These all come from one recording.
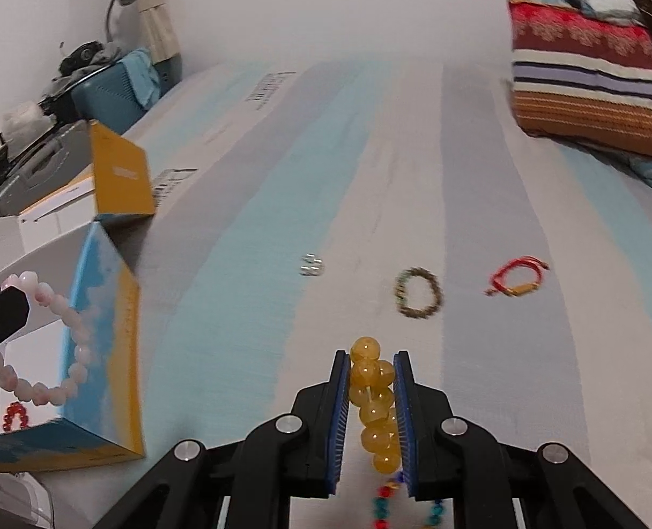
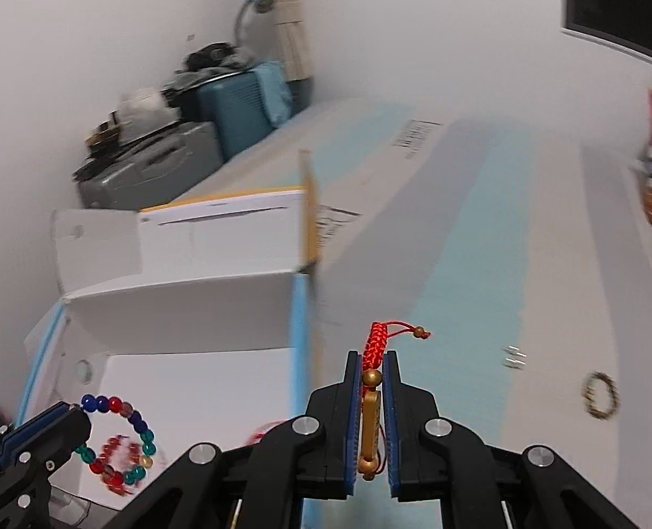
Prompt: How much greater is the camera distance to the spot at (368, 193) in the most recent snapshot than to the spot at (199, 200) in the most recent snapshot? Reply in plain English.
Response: Seen from the camera, the spot at (368, 193) in the most recent snapshot lies further off than the spot at (199, 200) in the most recent snapshot by about 16.5 centimeters.

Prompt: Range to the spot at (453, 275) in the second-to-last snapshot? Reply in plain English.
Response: Along the camera's viewing axis, the spot at (453, 275) in the second-to-last snapshot is 35.7 centimeters out.

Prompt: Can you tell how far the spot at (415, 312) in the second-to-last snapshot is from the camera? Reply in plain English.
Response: From the lens, the spot at (415, 312) in the second-to-last snapshot is about 32.4 centimeters away.

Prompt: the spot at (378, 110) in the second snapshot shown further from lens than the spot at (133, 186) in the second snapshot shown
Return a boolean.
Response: true

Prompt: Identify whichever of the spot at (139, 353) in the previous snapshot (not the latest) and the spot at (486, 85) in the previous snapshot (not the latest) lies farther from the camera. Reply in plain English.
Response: Of the pair the spot at (139, 353) in the previous snapshot (not the latest) and the spot at (486, 85) in the previous snapshot (not the latest), the one farther out is the spot at (486, 85) in the previous snapshot (not the latest).

